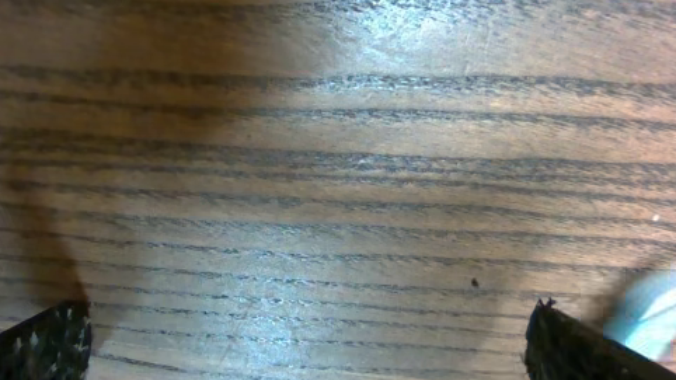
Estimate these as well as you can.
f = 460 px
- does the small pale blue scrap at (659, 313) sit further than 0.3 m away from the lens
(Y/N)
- N
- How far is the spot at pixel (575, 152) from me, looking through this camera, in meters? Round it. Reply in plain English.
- Roughly 0.10 m.
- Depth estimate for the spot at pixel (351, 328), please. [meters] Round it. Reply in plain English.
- That's 0.11 m.
